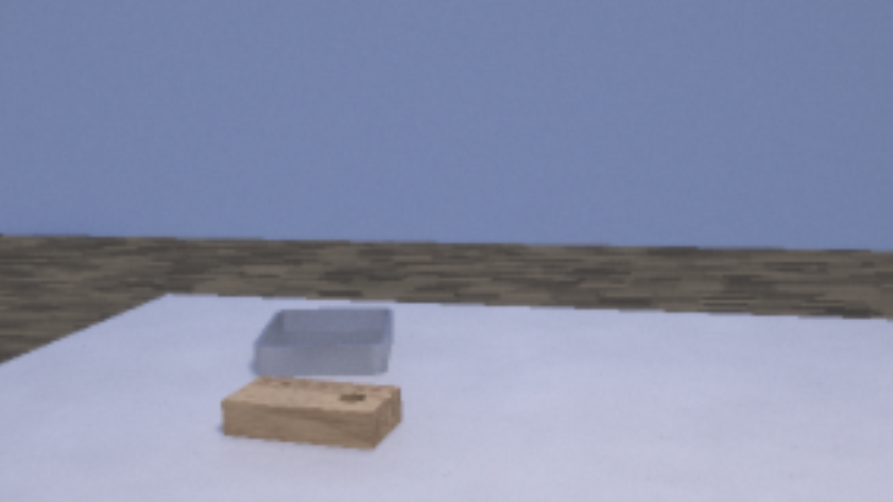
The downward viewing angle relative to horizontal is 9°.
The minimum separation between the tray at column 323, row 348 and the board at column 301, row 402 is 6cm.
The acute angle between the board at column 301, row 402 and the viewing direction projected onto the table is 73°.
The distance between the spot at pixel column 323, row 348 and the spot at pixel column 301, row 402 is 11cm.
